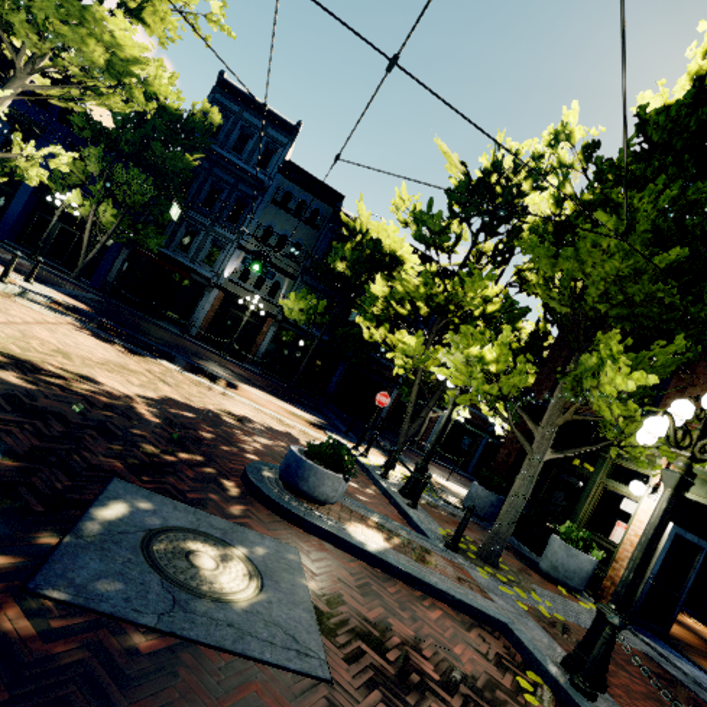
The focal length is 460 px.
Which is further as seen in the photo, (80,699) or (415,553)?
(415,553)

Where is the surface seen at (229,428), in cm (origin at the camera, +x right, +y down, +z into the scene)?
(-249, 153, 938)

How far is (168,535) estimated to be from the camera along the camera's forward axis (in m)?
4.08

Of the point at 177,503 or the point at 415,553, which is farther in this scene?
the point at 415,553

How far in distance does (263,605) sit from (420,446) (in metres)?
29.7

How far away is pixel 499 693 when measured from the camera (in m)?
4.18

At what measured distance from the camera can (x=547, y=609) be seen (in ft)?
23.9

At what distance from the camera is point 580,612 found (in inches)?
323

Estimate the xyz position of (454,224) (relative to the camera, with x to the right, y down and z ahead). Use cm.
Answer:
(332, -417, 1509)

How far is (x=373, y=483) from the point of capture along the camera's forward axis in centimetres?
1130

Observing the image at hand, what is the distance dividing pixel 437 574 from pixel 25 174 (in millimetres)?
12964

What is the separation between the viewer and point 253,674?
9.61ft

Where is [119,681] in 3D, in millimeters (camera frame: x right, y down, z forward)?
(-1222, 1720, 2418)

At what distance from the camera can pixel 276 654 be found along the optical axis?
10.5 feet

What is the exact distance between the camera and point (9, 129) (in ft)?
84.6

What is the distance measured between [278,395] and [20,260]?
1286 cm

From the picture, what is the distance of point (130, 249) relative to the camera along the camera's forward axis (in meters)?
27.4

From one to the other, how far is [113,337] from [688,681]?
14.8 metres

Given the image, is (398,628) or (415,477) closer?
(398,628)

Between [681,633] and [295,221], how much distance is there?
26.9 metres

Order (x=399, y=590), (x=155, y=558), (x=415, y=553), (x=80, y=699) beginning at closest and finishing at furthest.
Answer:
(x=80, y=699), (x=155, y=558), (x=399, y=590), (x=415, y=553)

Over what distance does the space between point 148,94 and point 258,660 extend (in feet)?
85.2

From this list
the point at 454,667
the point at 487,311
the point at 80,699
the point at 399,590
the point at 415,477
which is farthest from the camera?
the point at 487,311
